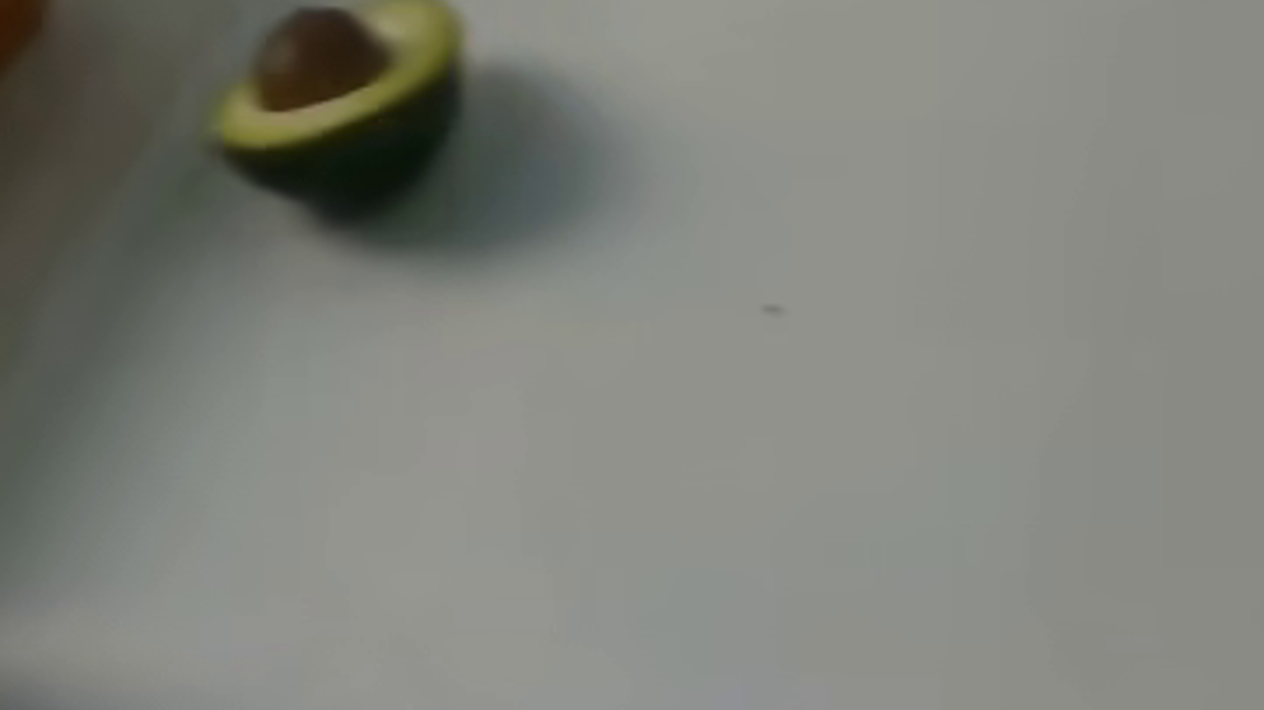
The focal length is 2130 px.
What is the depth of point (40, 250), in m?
0.55
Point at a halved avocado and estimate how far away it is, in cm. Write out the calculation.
Position in the image: (351, 152)
Edges: (252, 181), (460, 45)
Apparent size = √((460 − 252)² + (181 − 45)²) = 249 px
Physical size ≈ 6.4 cm
Depth = focal length × physical size ÷ apparent size = 2130 × 6.4 ÷ 249 = 54.7 cm
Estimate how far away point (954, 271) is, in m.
0.55
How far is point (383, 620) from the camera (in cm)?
47.1
